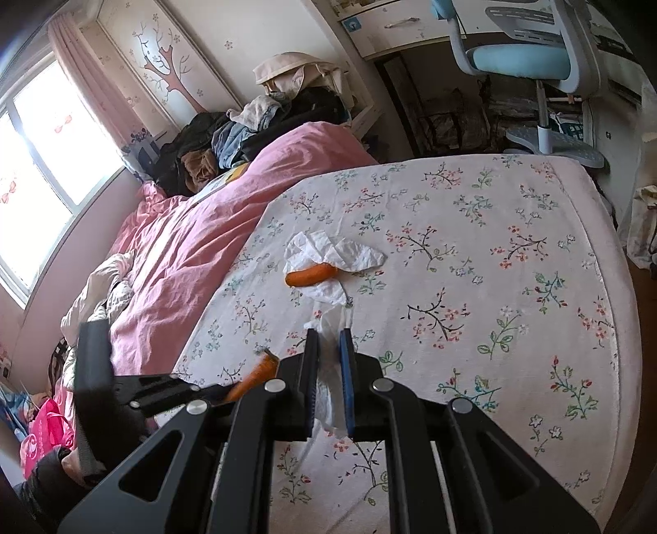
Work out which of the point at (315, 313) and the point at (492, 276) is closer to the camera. The point at (492, 276)
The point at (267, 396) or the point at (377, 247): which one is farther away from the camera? The point at (377, 247)
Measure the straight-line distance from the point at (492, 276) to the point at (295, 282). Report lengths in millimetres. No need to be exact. 202 mm
